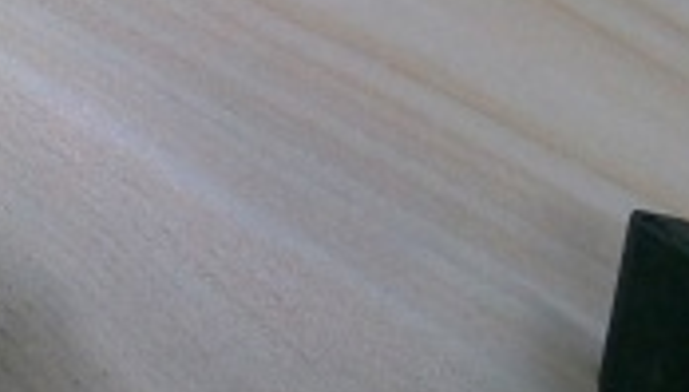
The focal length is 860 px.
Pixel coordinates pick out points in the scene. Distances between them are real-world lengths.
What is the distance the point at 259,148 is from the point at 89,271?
0.029m

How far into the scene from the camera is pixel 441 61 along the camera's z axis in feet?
0.430

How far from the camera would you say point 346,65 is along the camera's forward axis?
0.420ft

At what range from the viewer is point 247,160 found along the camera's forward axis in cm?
11.8

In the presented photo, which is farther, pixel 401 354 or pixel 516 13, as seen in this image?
pixel 516 13

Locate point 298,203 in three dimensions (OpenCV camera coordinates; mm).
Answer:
(-6, 1, 116)

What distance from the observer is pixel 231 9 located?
0.130 meters

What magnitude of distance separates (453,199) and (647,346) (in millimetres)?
38

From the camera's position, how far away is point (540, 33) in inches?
5.36

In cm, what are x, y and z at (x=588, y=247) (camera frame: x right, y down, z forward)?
(3.1, 0.7, 12.0)

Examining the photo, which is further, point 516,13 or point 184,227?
point 516,13

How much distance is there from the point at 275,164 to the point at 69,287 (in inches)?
1.28

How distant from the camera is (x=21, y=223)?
0.354 ft

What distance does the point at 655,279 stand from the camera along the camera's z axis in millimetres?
86

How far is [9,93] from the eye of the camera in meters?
0.117

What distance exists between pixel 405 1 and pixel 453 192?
0.033 m

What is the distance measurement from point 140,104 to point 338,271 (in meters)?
0.036

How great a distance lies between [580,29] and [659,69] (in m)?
0.013

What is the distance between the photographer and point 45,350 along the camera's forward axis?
0.330 feet

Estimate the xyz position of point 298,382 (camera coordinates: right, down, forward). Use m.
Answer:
(-0.006, 0.022, 0.104)
